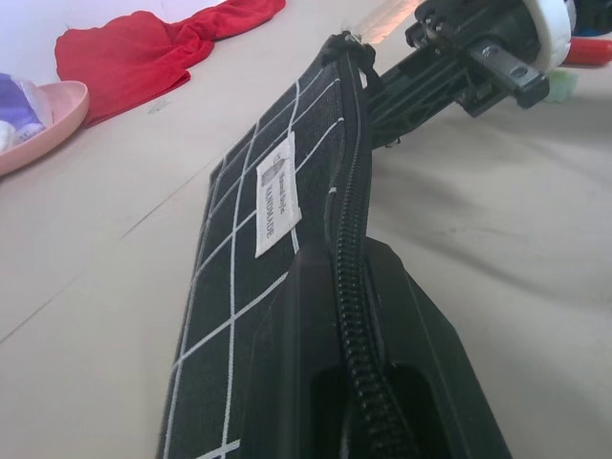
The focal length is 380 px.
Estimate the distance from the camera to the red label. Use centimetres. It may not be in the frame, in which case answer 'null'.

null

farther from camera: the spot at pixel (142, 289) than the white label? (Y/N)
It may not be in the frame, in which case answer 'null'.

Y.

